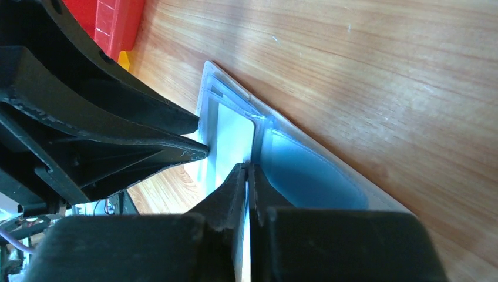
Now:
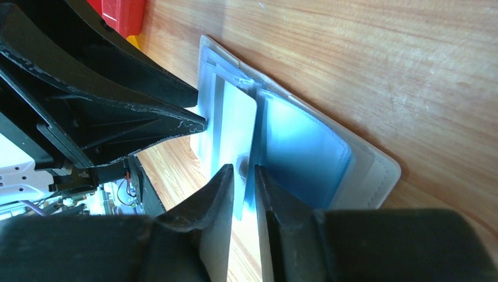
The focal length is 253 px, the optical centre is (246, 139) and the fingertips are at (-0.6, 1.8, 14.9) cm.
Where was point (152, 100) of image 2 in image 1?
[158, 132]
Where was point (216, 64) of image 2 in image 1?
[223, 95]
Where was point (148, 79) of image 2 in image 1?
[149, 109]
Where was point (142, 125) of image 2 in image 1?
[144, 157]
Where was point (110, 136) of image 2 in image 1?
[111, 171]
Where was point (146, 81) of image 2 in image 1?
[146, 112]
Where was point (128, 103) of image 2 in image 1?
[137, 139]
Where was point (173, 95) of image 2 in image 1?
[173, 124]
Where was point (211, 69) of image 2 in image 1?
[216, 99]
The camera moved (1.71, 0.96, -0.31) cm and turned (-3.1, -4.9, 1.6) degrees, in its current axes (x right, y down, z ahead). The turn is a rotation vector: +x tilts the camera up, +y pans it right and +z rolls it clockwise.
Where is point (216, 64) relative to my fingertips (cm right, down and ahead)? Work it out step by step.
Same point in image 1: (223, 95)
Lens distortion: small
Corrected for the turn = (223, 95) rotated by (3.1, 4.9, -1.6) degrees = (243, 81)
Disparity in x = 243 - 216 = 27 px
Pixels from centre = 243 - 246 = -3 px
Depth = (focal length × move right - pixels from centre × move ahead) / disparity = (253 × 1.71 - (-3) × (-0.31)) / 27 = (432.63 - 0.93) / 27 = 431.7 / 27 = 16.0 cm
Right of the camera = (x - centre x) × depth / focal length = (216 - 246) × 16.0 / 253 = -1.9 cm
Down from the camera = (y - centre y) × depth / focal length = (64 - 139) × 16.0 / 253 = -4.7 cm
Offset = (right, down, depth) - fingertips = (-1.9, -4.7, 16.0) - (-0.6, 1.8, 14.9) = (-1.3, -6.5, 1.1) cm
If I closed now, would that point be between the fingertips? no
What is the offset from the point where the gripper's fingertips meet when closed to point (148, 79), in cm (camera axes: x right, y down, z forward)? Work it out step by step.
Same point in image 1: (149, 109)
Lens distortion: small
Corrected for the turn = (149, 109) rotated by (3.1, 4.9, -1.6) degrees = (172, 98)
Disparity in x = 172 - 148 = 24 px
Pixels from centre = 172 - 246 = -74 px
Depth = (focal length × move right - pixels from centre × move ahead) / disparity = (253 × 1.71 - (-74) × (-0.31)) / 24 = (432.63 - 22.94) / 24 = 409.69 / 24 = 17.1 cm
Right of the camera = (x - centre x) × depth / focal length = (148 - 246) × 17.1 / 253 = -6.6 cm
Down from the camera = (y - centre y) × depth / focal length = (79 - 139) × 17.1 / 253 = -4.1 cm
Offset = (right, down, depth) - fingertips = (-6.6, -4.1, 17.1) - (-0.6, 1.8, 14.9) = (-6.0, -5.9, 2.2) cm
If I closed now, would that point be between the fingertips? no
